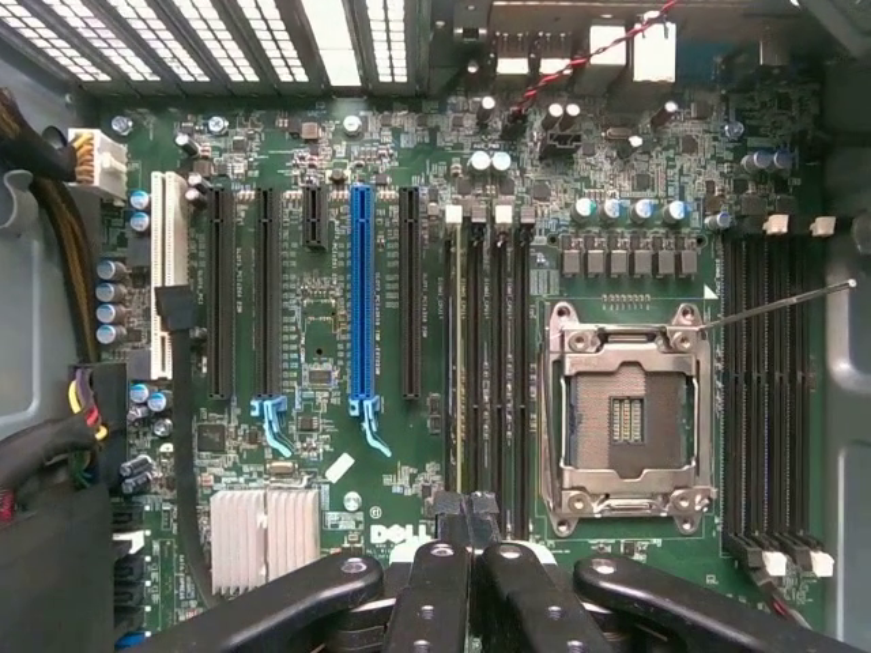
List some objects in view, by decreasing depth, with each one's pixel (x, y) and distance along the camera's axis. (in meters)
1. silver CPU socket: [626, 410], 0.236 m
2. black memory slot: [500, 382], 0.234 m
3. black memory slot: [521, 480], 0.233 m
4. silver cylindrical capacitor: [675, 212], 0.230 m
5. silver cylindrical capacitor: [643, 210], 0.230 m
6. black expansion slot: [410, 226], 0.229 m
7. black expansion slot: [315, 197], 0.229 m
8. black expansion slot: [267, 242], 0.227 m
9. silver cylindrical capacitor: [139, 464], 0.227 m
10. silver cylindrical capacitor: [554, 113], 0.225 m
11. silver cylindrical capacitor: [158, 402], 0.225 m
12. silver cylindrical capacitor: [108, 270], 0.225 m
13. black expansion slot: [221, 278], 0.225 m
14. silver cylindrical capacitor: [106, 313], 0.225 m
15. silver cylindrical capacitor: [106, 291], 0.225 m
16. silver cylindrical capacitor: [108, 333], 0.224 m
17. blue expansion slot: [364, 403], 0.223 m
18. silver cylindrical capacitor: [183, 140], 0.222 m
19. green computer motherboard: [479, 230], 0.221 m
20. black cable: [176, 305], 0.213 m

